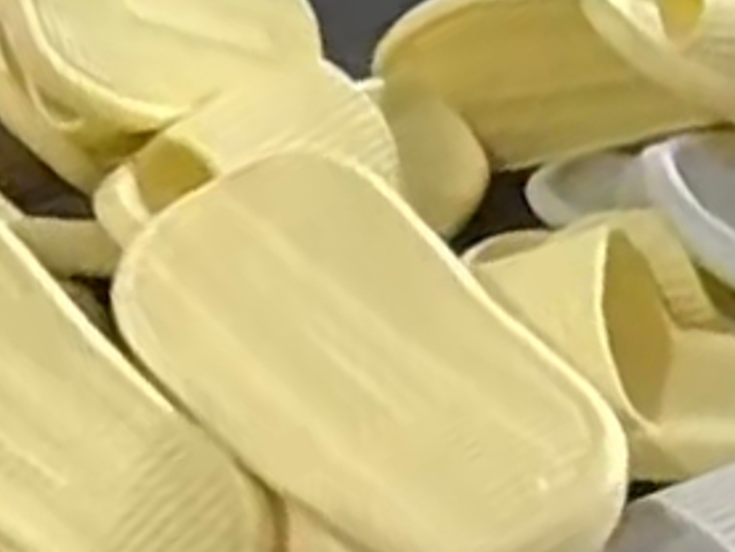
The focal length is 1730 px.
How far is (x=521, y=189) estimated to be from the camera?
896mm

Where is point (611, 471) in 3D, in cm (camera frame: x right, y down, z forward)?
(7.0, 5.6, 48.8)

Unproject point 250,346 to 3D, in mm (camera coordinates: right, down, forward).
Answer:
(-39, 24, 592)

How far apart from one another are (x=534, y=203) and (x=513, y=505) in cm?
40.6

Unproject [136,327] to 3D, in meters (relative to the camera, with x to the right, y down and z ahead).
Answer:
(-0.080, 0.019, 0.619)

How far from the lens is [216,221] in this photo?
0.65 m

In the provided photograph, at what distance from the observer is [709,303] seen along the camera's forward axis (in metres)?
0.71

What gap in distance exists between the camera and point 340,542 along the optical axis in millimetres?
519

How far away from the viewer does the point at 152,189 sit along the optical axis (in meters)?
0.72

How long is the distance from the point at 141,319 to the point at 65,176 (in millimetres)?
171

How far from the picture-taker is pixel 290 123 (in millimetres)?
751

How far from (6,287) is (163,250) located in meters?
0.07

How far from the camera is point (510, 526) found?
1.547ft

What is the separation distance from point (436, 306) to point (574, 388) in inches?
3.16

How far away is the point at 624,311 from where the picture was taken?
0.67m

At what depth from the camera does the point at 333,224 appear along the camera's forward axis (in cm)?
62.7

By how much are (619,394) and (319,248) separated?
12.4cm
